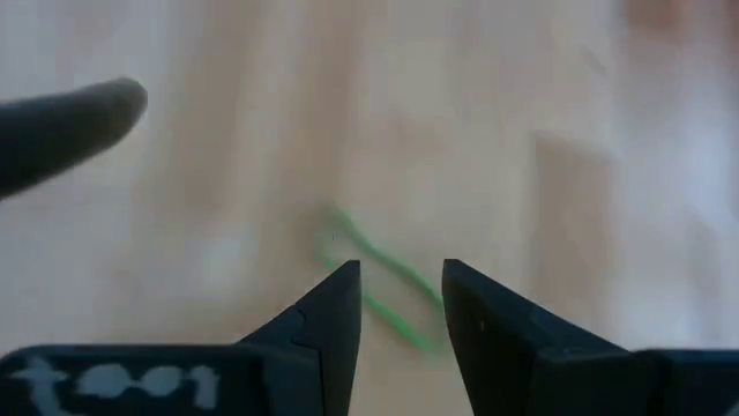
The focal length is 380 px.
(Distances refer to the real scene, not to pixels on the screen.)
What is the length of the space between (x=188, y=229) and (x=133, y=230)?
21mm

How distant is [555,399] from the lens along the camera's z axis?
55mm

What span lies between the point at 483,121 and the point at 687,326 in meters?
0.136

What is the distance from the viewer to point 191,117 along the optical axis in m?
0.163

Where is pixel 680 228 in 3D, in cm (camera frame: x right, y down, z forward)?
(15.4, 0.8, 18.5)

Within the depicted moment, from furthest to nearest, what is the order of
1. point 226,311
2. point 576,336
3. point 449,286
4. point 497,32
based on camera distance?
point 497,32, point 226,311, point 449,286, point 576,336

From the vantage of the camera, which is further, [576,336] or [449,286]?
[449,286]

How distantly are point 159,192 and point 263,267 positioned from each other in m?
0.053

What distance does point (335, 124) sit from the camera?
0.171 metres

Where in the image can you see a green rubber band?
(359, 245)

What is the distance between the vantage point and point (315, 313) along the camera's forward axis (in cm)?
7.2

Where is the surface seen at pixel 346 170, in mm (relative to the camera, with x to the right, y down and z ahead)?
(-11, -19, 167)

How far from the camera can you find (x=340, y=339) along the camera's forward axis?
2.67 inches

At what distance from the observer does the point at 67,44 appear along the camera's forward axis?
0.529 feet

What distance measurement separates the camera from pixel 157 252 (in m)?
0.150

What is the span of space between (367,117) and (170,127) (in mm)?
86

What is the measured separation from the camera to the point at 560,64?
0.195m

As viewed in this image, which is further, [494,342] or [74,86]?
[74,86]
